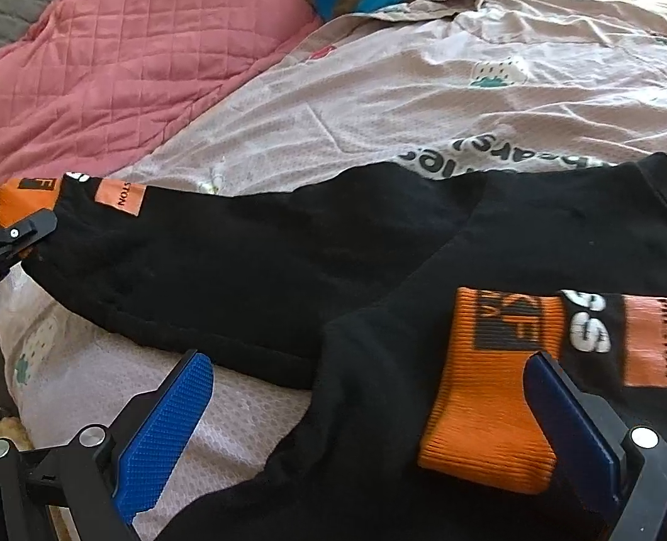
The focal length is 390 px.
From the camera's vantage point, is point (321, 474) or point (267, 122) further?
point (267, 122)

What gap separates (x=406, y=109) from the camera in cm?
32.6

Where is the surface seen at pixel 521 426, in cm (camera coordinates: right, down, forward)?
(6.8, 5.9, 12.3)

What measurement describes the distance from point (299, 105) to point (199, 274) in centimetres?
23.7

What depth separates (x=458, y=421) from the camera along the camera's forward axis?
13.4 centimetres

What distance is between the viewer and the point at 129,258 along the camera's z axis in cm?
25.5

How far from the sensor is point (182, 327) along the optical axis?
0.222 metres

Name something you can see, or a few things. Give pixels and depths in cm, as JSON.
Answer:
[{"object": "black sweatshirt", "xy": [308, 244], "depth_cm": 23.1}]

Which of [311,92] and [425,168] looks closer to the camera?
[425,168]

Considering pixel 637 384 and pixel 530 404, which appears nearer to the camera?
pixel 530 404

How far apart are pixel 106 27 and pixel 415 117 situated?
519 mm

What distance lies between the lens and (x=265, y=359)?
18.8cm

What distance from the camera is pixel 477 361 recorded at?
151 millimetres

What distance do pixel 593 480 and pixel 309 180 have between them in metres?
0.276

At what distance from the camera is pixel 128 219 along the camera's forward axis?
25.5 centimetres

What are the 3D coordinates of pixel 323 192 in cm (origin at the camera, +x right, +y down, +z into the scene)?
(-0.7, -5.2, 25.3)

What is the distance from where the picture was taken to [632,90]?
0.824 ft

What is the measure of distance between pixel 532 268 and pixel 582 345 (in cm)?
5.2
